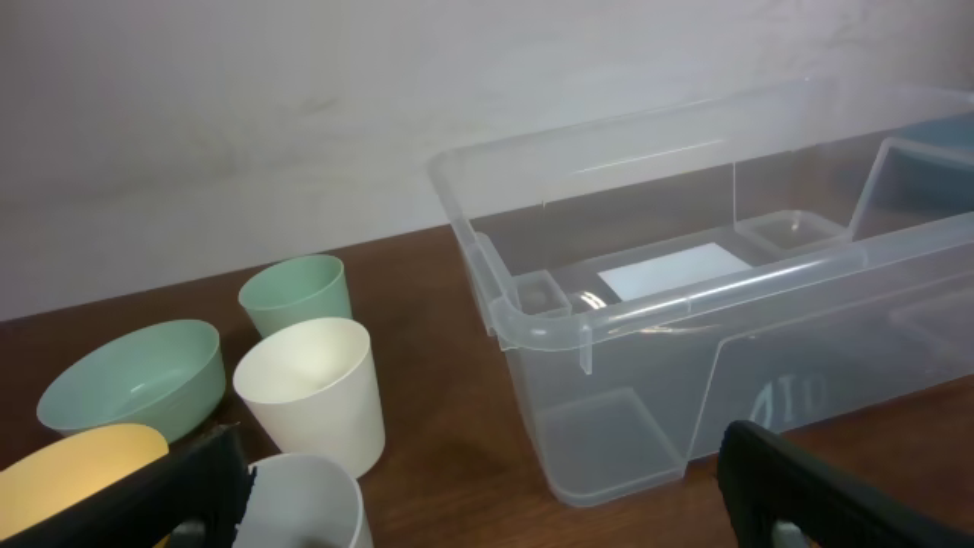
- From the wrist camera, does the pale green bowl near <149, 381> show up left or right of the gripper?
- Left.
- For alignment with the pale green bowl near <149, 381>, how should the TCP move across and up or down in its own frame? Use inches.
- Left by 11.3 inches; down by 7.5 inches.
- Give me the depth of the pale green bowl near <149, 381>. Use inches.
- 16.3 inches.
